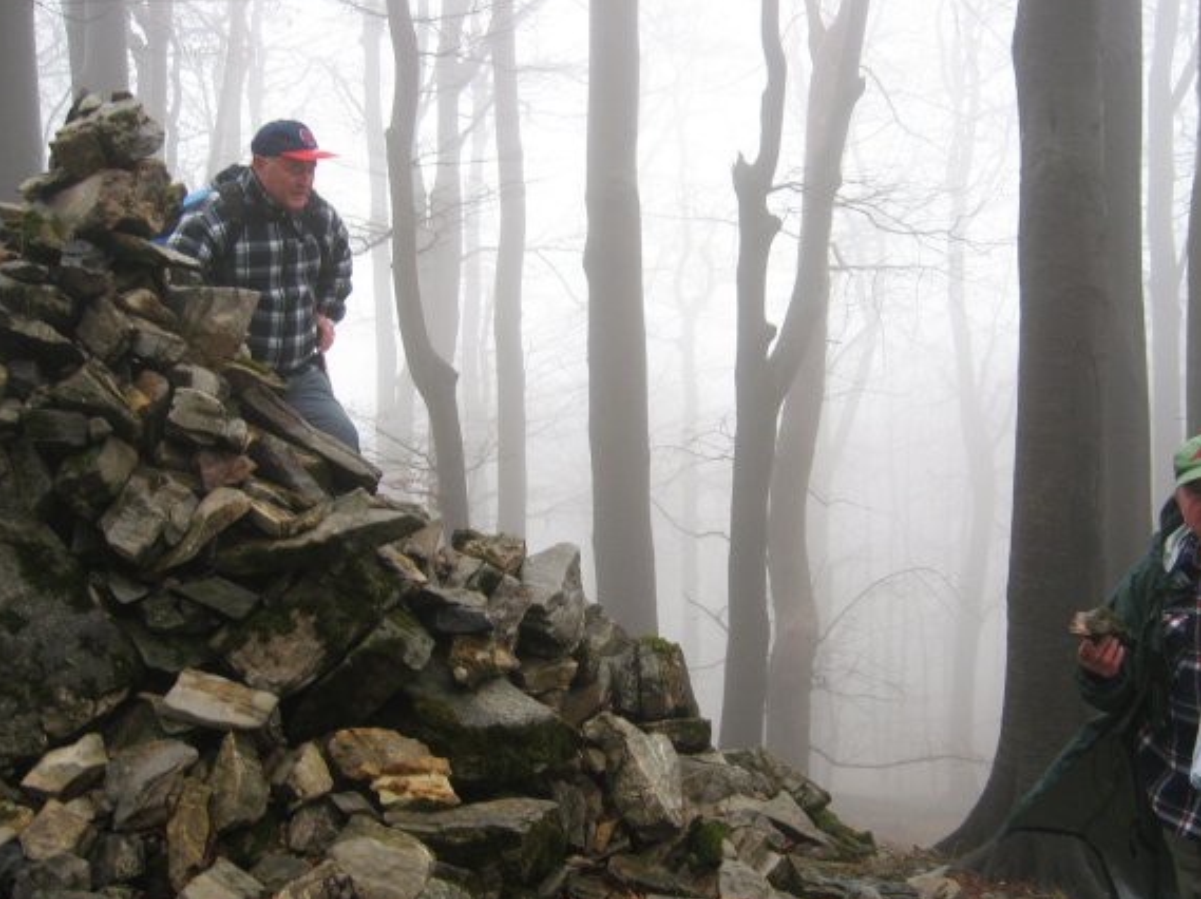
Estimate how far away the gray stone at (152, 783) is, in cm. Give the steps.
Edge pixels: (172, 739), (116, 828)
Physical span ≈ 34.0 cm
Apparent span = √((172 - 116)² + (828 - 739)²) = 105 px
Focal length ≈ 1000 px
Distance from the camera = focal length × physical span / apparent span = 1000 × 34.0 / 105 = 323.8 cm
